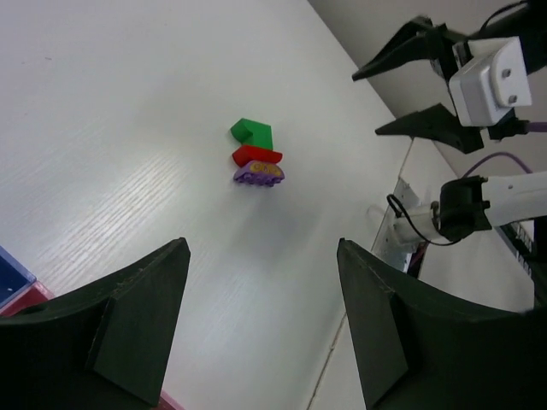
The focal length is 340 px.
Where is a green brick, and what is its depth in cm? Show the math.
Position in the image: (251, 132)
Opposite edges: (231, 128), (271, 137)
Span in the image = √((271 - 231)² + (137 - 128)²) = 41 px
Physical span ≈ 5.6 cm
Depth = focal length · physical span / span in the image = 340 · 5.6 / 41 = 46.4 cm
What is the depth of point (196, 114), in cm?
43.7
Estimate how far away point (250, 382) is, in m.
0.38
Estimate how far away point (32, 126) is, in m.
0.32
